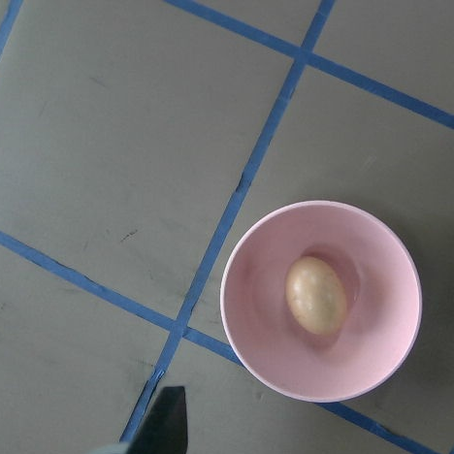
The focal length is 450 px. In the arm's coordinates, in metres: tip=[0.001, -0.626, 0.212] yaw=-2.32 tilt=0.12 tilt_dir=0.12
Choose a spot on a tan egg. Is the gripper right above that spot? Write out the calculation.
Tan egg: at (314, 288)
Where the gripper would land: (325, 306)
Error right in the picture ≈ -0.007 m
Error up in the picture ≈ 0.012 m
Picture right, in the arm's axes = (cos(yaw), sin(yaw)) = (cos(-2.32), sin(-2.32)) = (-0.681, -0.732)
Picture up, in the arm's axes = (-sin(yaw), cos(yaw)) = (0.732, -0.681)
Move = error right * picture right + error up * picture up = -0.007 * (-0.681, -0.732) + 0.012 * (0.732, -0.681) = (0.014, -0.003) m
New position = tip + move = (0.001, -0.626) + (0.014, -0.003) = (0.015, -0.629) m
Distance to move = sqrt(0.014^2 + (-0.003)^2) = 0.014 m
Lined up (within 0.02 m)? 0.014 < 0.02, so yes
